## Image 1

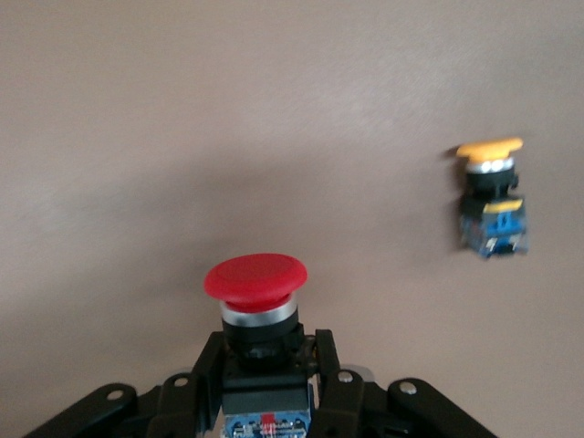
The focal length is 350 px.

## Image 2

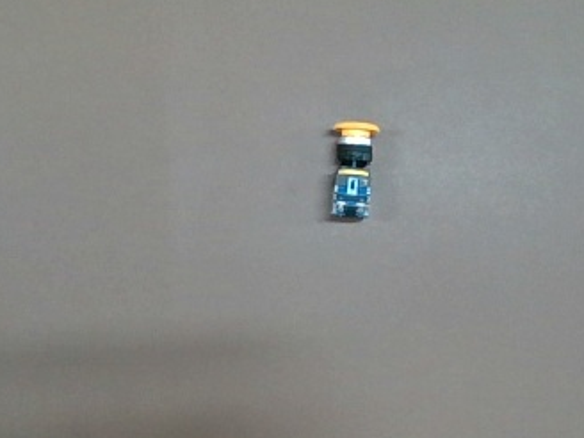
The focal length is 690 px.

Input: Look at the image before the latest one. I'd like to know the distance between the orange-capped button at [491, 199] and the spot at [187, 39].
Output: 23.5 centimeters.
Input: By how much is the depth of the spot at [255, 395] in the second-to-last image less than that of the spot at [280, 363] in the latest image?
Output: 47.3 centimeters.
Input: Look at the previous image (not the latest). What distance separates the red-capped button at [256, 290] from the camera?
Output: 12.4 centimeters.
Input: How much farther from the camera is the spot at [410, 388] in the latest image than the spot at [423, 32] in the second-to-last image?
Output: 35.9 centimeters.
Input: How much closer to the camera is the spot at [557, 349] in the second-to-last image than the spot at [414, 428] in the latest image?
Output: 30.8 centimeters.
